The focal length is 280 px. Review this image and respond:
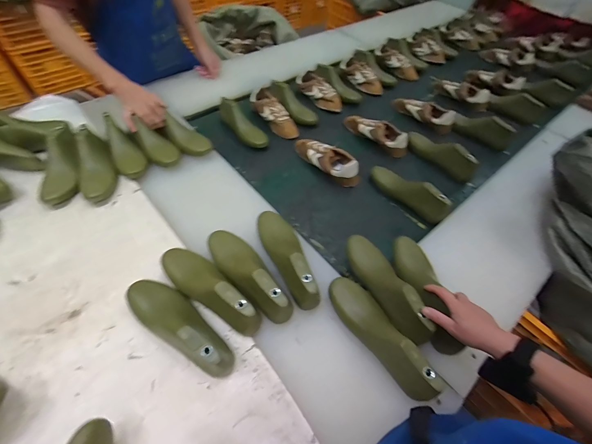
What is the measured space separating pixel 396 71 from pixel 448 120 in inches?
23.35

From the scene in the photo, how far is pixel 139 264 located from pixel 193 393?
0.970 ft

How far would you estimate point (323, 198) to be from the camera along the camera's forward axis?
2.620 ft

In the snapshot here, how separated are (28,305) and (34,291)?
31 mm

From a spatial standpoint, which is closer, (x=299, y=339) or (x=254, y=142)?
(x=299, y=339)

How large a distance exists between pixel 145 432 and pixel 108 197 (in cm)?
53.6

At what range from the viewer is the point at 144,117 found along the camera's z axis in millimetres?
773

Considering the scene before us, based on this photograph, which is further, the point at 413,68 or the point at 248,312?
the point at 413,68

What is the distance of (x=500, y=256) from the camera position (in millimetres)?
749

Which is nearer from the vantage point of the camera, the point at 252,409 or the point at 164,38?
the point at 252,409

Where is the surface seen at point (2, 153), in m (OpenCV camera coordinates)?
(-0.746, -0.174, 0.706)

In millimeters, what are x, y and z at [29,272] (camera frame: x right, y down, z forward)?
(-574, 110, 599)

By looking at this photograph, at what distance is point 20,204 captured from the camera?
26.93 inches

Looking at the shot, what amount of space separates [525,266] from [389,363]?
0.493 m

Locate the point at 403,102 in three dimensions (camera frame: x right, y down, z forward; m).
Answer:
(0.424, -0.471, 1.095)

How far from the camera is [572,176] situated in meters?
0.650

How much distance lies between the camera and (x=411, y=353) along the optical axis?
1.463ft

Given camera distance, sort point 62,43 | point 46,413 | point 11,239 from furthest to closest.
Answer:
point 62,43 > point 11,239 > point 46,413

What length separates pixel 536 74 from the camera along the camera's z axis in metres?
1.568

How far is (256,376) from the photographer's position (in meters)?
0.490

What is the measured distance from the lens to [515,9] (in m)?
1.784

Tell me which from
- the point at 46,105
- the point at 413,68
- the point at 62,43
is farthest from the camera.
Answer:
the point at 413,68

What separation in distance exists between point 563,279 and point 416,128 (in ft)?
2.393
